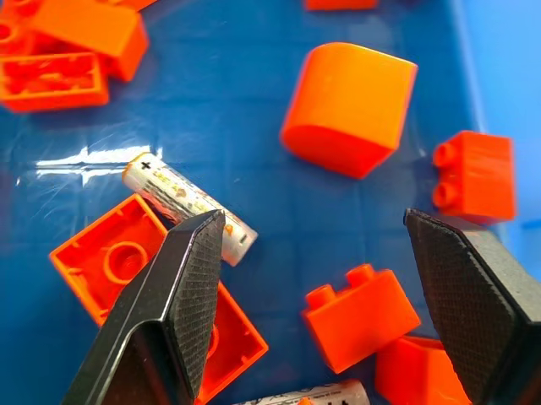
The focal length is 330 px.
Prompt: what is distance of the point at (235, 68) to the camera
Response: Roughly 5 inches.

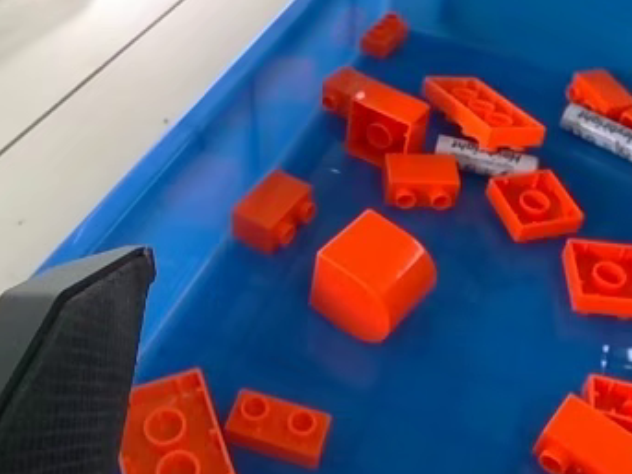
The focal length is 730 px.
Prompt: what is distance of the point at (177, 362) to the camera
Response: Roughly 10 inches.

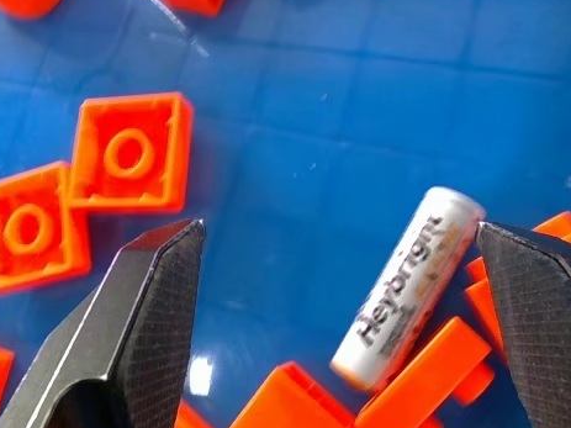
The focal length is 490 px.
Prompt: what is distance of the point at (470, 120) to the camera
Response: Roughly 5 inches.

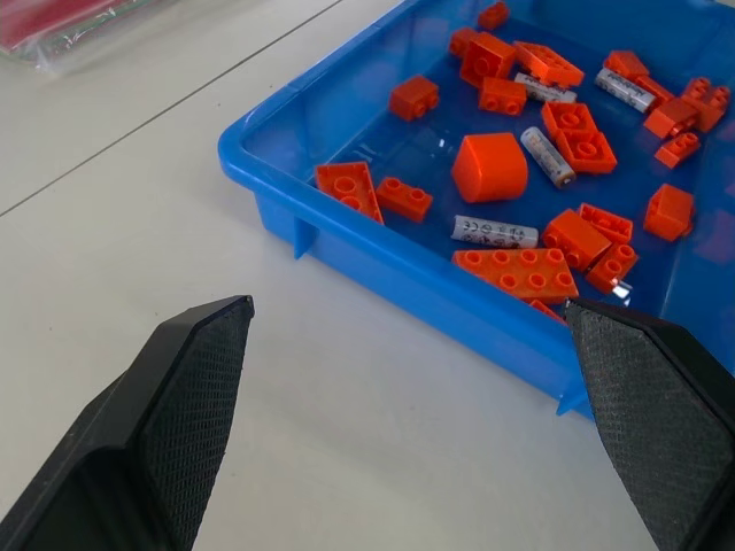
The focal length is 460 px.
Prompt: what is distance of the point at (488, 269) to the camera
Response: Roughly 9 inches.

